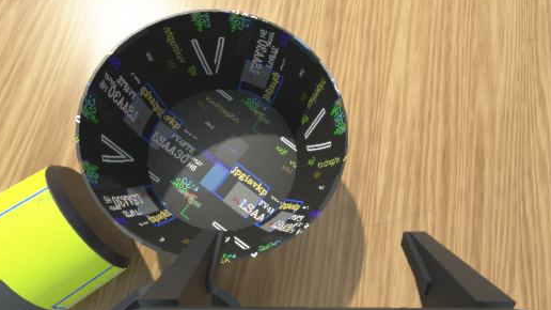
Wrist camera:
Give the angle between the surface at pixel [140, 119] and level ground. about 74 degrees
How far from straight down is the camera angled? about 16 degrees
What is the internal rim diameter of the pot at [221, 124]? about 14 centimetres
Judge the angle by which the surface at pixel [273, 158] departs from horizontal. about 0 degrees
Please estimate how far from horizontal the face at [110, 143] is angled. about 78 degrees
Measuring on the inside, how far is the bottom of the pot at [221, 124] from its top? about 7 centimetres
